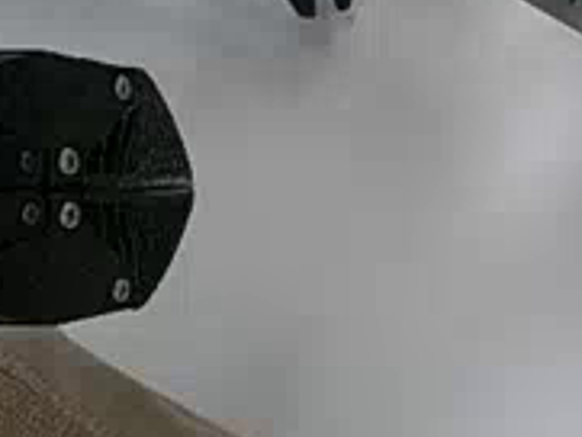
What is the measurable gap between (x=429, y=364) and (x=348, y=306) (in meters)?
0.05

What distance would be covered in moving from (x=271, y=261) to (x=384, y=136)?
0.514 ft

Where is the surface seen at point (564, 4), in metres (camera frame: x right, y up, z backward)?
(1.459, 1.152, -3.514)

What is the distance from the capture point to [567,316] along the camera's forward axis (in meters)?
0.42

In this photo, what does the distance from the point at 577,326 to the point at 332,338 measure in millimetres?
172

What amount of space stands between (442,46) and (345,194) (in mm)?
257

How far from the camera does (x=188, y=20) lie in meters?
0.49

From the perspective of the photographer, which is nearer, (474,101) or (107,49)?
(107,49)

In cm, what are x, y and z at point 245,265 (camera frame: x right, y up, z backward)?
(-2.1, -2.3, -36.1)

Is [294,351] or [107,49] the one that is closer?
[294,351]

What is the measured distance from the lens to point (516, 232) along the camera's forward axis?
46.3 centimetres

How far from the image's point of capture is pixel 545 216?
488mm

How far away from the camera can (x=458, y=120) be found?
53.7 centimetres

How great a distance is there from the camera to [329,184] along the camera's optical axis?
16.80 inches

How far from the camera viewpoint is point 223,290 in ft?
1.13

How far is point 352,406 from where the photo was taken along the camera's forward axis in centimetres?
32.4

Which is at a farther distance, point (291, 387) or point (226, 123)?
point (226, 123)

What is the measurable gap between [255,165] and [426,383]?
15.8 cm

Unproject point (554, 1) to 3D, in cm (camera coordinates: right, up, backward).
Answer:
(138.7, 115.3, -347.2)

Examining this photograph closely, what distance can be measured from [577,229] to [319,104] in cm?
21.0

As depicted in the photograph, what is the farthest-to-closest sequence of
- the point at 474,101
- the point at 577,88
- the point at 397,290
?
the point at 577,88
the point at 474,101
the point at 397,290

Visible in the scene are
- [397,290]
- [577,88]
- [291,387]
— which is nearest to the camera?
[291,387]

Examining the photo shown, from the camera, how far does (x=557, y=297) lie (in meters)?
0.43
